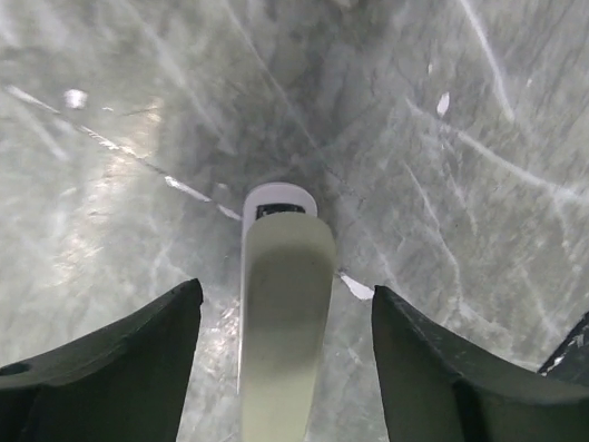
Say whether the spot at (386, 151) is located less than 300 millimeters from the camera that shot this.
yes
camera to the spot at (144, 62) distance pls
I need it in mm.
161 millimeters
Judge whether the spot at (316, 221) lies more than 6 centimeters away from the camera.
yes
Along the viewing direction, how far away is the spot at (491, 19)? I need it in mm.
173 millimeters
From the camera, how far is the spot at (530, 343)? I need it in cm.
22 centimeters
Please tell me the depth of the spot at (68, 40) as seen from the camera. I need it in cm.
16 centimeters
